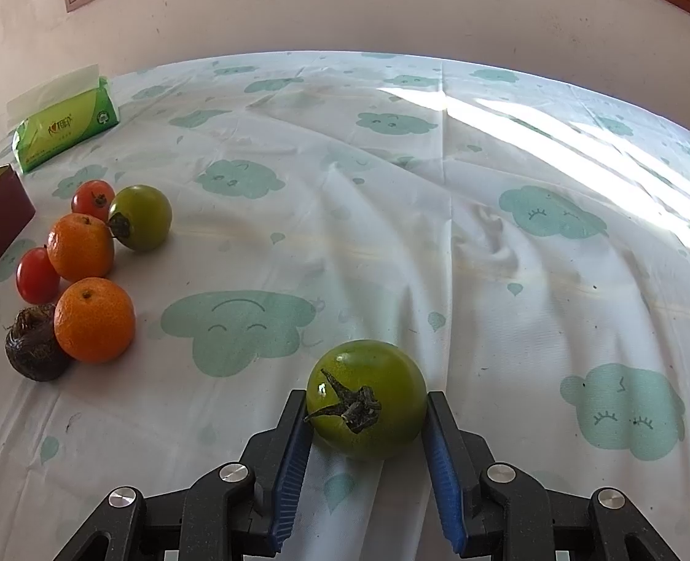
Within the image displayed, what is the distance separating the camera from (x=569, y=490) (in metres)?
0.097

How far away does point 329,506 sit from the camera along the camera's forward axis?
102 millimetres

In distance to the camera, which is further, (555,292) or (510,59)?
(510,59)

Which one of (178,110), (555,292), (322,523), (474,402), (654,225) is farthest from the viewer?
(178,110)

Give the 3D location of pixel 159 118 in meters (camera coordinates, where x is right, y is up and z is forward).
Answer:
(-0.198, 0.174, 0.341)

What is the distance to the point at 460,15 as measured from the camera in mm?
556

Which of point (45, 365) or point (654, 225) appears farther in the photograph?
point (654, 225)

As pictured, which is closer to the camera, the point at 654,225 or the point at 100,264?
the point at 100,264

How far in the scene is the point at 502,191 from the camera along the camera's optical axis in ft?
0.699

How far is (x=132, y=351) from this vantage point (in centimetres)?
14.6

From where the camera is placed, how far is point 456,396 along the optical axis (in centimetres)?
12.7

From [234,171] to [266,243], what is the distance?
85 mm

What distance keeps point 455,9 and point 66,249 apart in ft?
2.349

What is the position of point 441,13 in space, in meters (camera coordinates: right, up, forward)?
(0.171, 0.505, 0.564)

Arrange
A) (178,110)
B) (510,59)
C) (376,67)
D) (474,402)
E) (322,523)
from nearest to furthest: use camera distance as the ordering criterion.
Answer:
(322,523) < (474,402) < (178,110) < (376,67) < (510,59)

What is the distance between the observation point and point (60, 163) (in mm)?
305

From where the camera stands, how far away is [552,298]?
15.6 cm

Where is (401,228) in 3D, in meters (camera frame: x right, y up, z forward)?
(0.029, 0.026, 0.191)

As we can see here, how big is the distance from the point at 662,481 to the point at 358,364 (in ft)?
0.425

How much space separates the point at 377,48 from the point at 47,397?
2.480ft

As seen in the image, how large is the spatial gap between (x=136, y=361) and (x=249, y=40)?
0.787 meters

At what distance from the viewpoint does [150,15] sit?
0.658 m

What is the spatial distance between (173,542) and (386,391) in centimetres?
6.9
